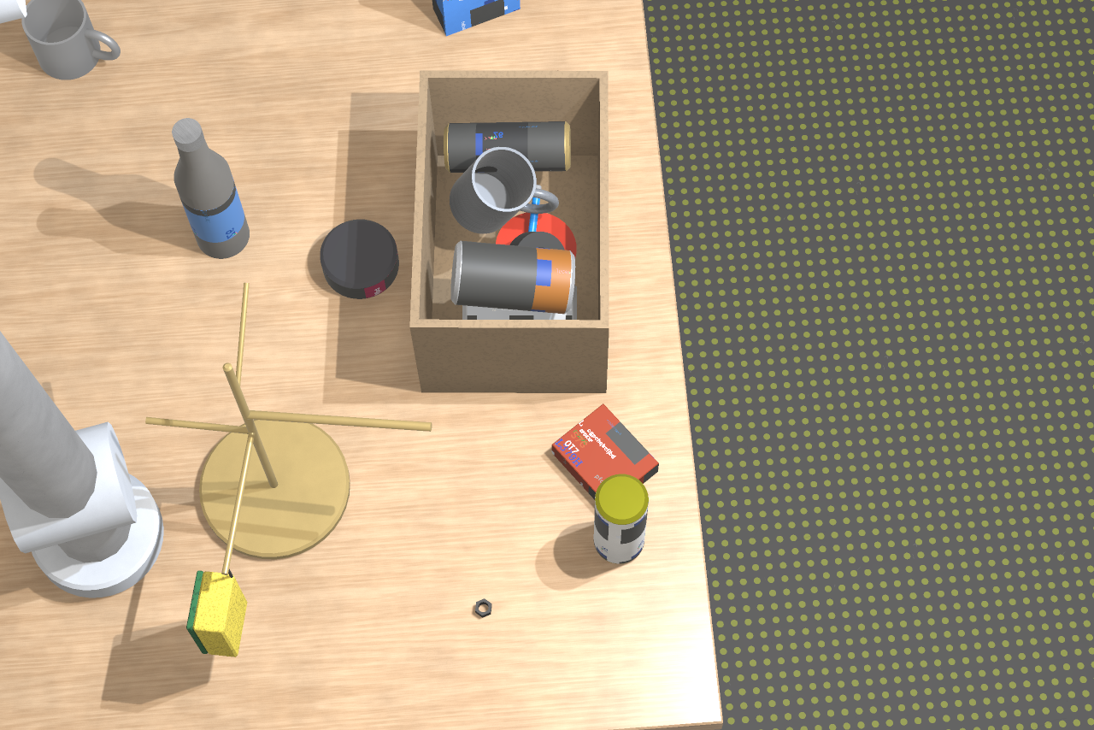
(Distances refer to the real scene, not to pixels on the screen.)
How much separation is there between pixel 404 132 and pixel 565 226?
248 mm

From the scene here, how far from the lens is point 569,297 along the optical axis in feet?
6.72

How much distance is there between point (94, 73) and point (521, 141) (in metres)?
0.55

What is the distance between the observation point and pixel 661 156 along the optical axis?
306.5cm

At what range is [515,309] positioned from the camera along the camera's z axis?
2062 millimetres

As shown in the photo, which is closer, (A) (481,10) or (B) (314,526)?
(B) (314,526)

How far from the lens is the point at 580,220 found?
2.25 metres

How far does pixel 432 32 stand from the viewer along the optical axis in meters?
2.35

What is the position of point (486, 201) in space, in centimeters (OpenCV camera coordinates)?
(-6.5, -17.6, 215.7)

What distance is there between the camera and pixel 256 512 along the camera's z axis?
210.0 centimetres

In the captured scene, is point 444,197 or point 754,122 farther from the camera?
point 754,122

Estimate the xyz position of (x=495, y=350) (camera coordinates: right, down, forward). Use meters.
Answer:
(-0.053, -0.015, 2.063)

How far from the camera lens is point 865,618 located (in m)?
2.77

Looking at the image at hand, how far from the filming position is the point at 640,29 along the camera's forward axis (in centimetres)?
234.7

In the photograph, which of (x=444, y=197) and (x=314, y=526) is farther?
(x=444, y=197)

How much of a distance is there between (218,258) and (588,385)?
1.454 feet

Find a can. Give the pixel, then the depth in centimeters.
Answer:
(620, 518), 196.6 centimeters

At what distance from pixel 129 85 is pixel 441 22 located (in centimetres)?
36.9
